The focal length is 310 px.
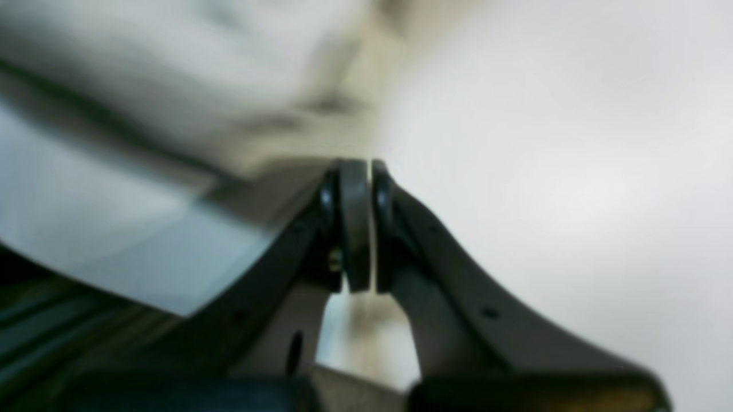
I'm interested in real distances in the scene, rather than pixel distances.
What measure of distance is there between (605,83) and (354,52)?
93 mm

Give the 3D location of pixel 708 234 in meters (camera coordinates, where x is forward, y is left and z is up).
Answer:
(0.123, -0.137, -0.011)

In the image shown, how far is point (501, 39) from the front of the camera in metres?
0.11

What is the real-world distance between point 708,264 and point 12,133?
0.27m

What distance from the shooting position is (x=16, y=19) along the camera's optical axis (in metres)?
0.10

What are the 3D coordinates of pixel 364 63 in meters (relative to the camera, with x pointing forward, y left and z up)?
(0.113, 0.001, 0.052)

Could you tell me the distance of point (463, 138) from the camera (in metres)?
0.12

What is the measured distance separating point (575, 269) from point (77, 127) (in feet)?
0.64

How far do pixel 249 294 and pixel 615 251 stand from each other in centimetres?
13.5

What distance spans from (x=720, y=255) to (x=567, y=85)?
0.315 ft

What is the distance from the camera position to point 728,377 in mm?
133

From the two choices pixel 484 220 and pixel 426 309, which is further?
pixel 484 220

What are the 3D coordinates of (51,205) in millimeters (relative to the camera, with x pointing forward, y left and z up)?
(114, 117, 0)

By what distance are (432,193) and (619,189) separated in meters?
0.07

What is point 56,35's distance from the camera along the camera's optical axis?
0.351ft

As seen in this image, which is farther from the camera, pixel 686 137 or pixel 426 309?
pixel 686 137

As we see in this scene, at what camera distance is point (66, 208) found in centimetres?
11.5

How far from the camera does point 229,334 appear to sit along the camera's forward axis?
0.05 m

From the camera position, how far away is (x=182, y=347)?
0.166 feet

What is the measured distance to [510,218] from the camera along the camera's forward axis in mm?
119

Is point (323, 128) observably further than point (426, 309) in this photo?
Yes
